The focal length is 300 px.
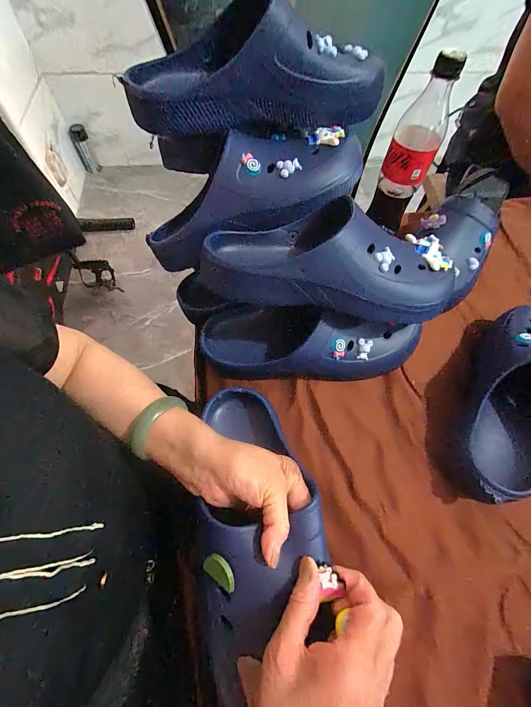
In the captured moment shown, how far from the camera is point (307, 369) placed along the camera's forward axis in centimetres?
37.4

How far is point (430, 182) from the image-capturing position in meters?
0.921

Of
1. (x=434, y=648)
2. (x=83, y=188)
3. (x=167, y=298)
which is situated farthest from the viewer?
(x=83, y=188)

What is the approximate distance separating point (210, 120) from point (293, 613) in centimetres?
45.7

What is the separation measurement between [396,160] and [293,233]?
20.1cm

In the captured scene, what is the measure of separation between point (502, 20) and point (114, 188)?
201.0 cm

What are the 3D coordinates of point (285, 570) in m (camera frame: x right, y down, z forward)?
(0.015, 0.166, 0.230)

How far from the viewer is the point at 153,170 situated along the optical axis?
155.5 cm

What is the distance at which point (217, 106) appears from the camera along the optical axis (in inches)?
12.45

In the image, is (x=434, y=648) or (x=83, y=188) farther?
(x=83, y=188)

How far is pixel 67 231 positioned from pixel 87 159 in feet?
3.909

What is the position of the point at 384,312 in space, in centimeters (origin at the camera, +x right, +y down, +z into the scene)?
(12.6, -4.4, 31.8)

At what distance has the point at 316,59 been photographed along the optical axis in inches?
12.65

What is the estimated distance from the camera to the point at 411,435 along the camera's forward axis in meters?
0.364

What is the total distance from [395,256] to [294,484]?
9.63 inches

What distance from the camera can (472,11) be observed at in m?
1.387

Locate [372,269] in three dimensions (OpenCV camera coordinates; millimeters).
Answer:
(107, -83, 299)

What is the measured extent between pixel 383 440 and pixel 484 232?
0.346 meters

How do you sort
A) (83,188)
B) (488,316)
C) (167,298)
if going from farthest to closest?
(83,188)
(167,298)
(488,316)

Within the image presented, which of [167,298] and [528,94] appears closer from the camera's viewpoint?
[528,94]

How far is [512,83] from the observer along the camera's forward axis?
1.820ft

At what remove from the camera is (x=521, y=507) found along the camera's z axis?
32.8 cm
